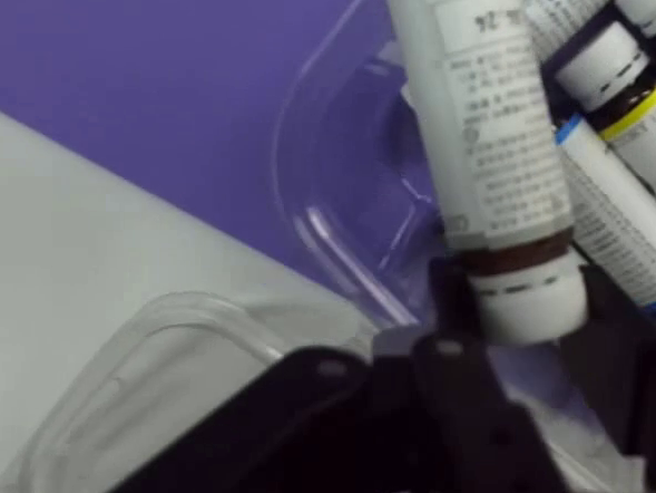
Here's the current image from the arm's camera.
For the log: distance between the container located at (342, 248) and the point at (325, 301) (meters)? ~0.019 m
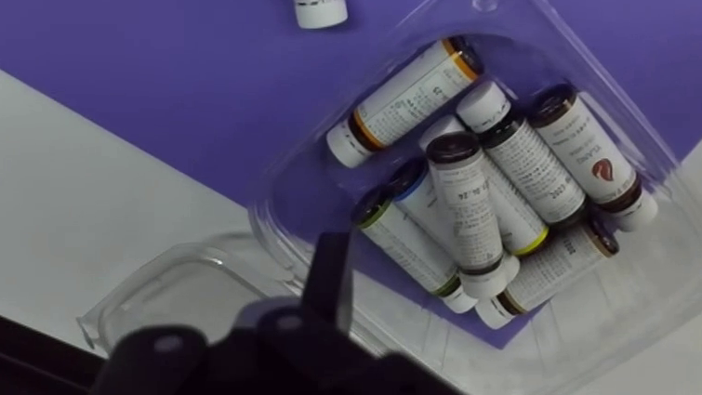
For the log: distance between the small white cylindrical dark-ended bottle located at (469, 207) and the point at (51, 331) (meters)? ~0.276 m
